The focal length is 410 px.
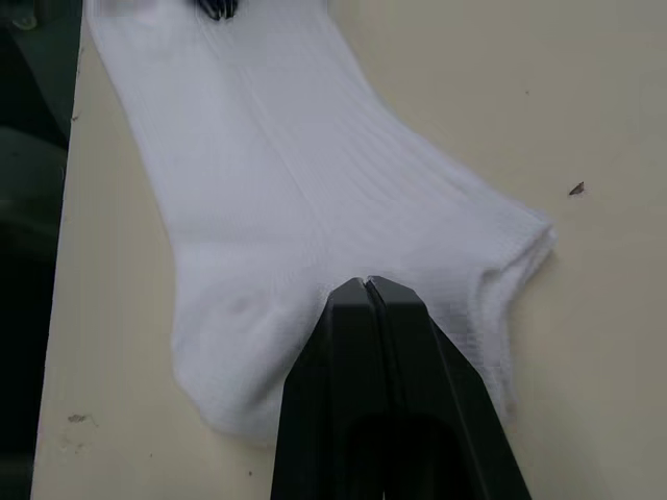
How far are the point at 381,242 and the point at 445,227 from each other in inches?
0.69

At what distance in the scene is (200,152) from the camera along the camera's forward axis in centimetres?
13.8

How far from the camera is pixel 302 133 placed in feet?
0.464

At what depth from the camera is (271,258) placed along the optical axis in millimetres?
112

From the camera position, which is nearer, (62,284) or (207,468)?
(207,468)

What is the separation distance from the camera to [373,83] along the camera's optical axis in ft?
0.505

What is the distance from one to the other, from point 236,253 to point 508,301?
0.072 meters

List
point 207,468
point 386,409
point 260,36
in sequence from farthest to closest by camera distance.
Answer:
1. point 260,36
2. point 207,468
3. point 386,409

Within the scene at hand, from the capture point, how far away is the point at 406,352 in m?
0.064

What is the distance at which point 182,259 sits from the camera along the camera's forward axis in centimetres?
11.8

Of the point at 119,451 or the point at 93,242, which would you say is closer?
the point at 119,451

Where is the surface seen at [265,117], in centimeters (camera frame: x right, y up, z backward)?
(-2.4, 4.7, -14.7)

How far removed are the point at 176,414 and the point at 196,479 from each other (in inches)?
0.62

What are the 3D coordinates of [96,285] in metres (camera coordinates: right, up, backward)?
(-0.071, -0.011, -0.121)

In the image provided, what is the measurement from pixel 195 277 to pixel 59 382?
4.6 centimetres

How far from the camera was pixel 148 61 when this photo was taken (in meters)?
0.159

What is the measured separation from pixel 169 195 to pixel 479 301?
97 mm

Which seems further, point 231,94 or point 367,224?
point 231,94

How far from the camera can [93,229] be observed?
0.430 feet

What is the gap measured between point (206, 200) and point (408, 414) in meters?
0.093

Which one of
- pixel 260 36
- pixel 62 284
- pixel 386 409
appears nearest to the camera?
pixel 386 409

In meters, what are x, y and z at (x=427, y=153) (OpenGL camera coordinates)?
(0.030, 0.030, -0.128)

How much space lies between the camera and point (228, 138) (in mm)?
142
